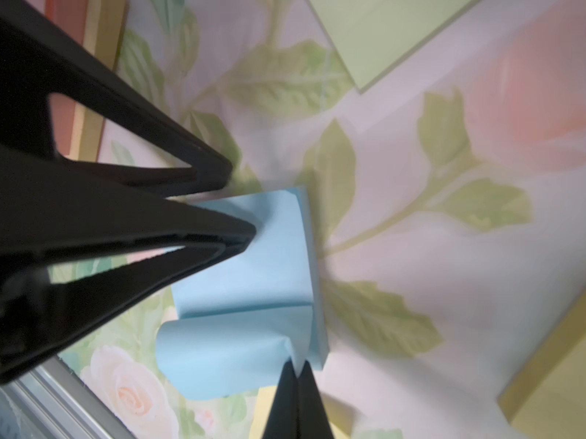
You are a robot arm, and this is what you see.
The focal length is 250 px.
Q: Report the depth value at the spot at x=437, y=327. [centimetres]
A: 10.5
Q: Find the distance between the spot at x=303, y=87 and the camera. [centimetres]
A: 10.9
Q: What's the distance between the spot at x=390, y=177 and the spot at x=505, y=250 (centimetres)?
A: 5.0
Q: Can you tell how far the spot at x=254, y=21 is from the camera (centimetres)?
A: 11.2
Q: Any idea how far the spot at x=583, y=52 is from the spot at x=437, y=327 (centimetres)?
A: 10.2
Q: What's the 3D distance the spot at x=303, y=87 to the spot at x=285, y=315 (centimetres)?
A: 9.6
